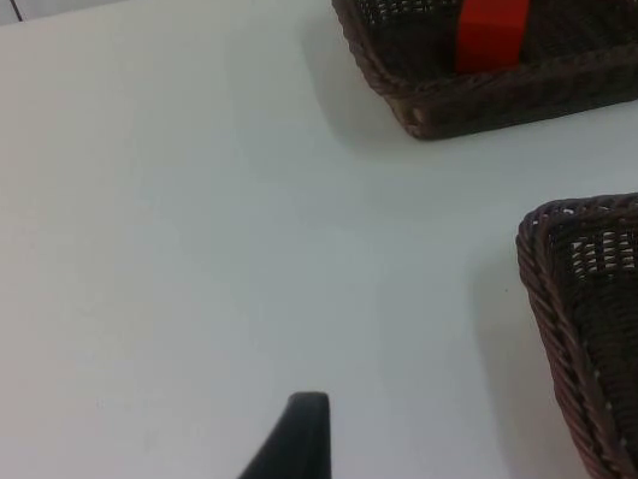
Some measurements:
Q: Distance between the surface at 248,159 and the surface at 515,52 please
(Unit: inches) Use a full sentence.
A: The distance from the surface at 248,159 to the surface at 515,52 is 8.8 in.
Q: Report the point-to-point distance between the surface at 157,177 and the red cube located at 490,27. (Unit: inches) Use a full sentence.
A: Measured in 3D, the distance from the surface at 157,177 to the red cube located at 490,27 is 10.9 in.
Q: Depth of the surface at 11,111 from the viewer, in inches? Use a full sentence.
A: The surface at 11,111 has a depth from the camera of 24.9 in.
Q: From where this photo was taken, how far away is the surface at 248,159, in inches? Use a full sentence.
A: The range from the camera to the surface at 248,159 is 22.7 in.
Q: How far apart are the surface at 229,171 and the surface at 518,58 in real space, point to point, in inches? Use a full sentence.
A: The surface at 518,58 lies at a distance from the surface at 229,171 of about 9.5 in.
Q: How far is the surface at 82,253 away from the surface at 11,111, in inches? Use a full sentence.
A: distance from the surface at 82,253 to the surface at 11,111 is roughly 7.2 in
